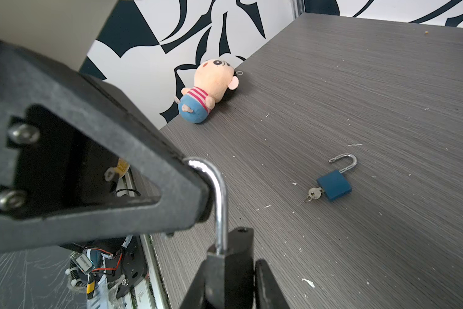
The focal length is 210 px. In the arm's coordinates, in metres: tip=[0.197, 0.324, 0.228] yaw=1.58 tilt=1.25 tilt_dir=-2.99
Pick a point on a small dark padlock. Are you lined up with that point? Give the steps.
Small dark padlock: at (215, 276)
Where the gripper would land if lowered straight down: (232, 269)
Error right in the image ≈ 0.005 m (measured parallel to the ground, though from here the point appears left of the landing spot)
Error up in the image ≈ -0.009 m
Image right, in the arm's axes = (cos(yaw), sin(yaw)) = (cos(1.58), sin(1.58)) = (-0.009, 1.000)
Image up, in the arm's axes = (-sin(yaw), cos(yaw)) = (-1.000, -0.009)
Move = error right · image right + error up · image up = 0.005 · (-0.009, 1.000) + (-0.009) · (-1.000, -0.009) = (0.009, 0.005) m
New position = tip + move = (0.197, 0.324) + (0.009, 0.005) = (0.206, 0.329) m
Distance to move = √(0.009² + 0.005²) = 0.010 m
Lined up (within 0.02 m)? 0.010 < 0.02, so yes
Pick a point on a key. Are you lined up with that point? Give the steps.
Key: at (314, 193)
Where the gripper would land if lowered straight down: (232, 269)
Error right in the image ≈ 0.051 m
Error up in the image ≈ 0.147 m
Image right, in the arm's axes = (cos(yaw), sin(yaw)) = (cos(1.58), sin(1.58)) = (-0.009, 1.000)
Image up, in the arm's axes = (-sin(yaw), cos(yaw)) = (-1.000, -0.009)
Move = error right · image right + error up · image up = 0.051 · (-0.009, 1.000) + 0.147 · (-1.000, -0.009) = (-0.147, 0.050) m
New position = tip + move = (0.197, 0.324) + (-0.147, 0.050) = (0.050, 0.374) m
Distance to move = √((-0.147)² + 0.050²) = 0.155 m
Lined up (within 0.02 m)? 0.155 ≥ 0.02, so no
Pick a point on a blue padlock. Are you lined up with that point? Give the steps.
Blue padlock: at (335, 184)
Where the gripper would land if lowered straight down: (232, 269)
Error right in the image ≈ 0.082 m
Error up in the image ≈ 0.147 m
Image right, in the arm's axes = (cos(yaw), sin(yaw)) = (cos(1.58), sin(1.58)) = (-0.009, 1.000)
Image up, in the arm's axes = (-sin(yaw), cos(yaw)) = (-1.000, -0.009)
Move = error right · image right + error up · image up = 0.082 · (-0.009, 1.000) + 0.147 · (-1.000, -0.009) = (-0.148, 0.081) m
New position = tip + move = (0.197, 0.324) + (-0.148, 0.081) = (0.049, 0.405) m
Distance to move = √((-0.148)² + 0.081²) = 0.169 m
Lined up (within 0.02 m)? 0.169 ≥ 0.02, so no
